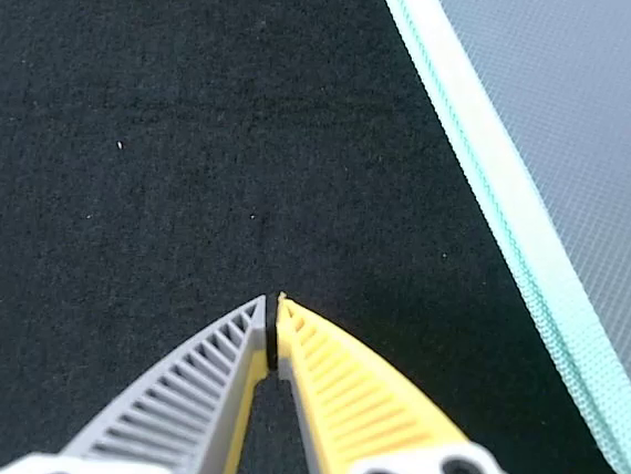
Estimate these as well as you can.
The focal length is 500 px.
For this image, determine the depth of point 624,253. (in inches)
About 6.0 inches
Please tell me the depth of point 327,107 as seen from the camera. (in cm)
About 17.4 centimetres
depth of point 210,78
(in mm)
About 183 millimetres
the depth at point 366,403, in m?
About 0.092 metres
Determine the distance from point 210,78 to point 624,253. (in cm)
About 14.7 centimetres
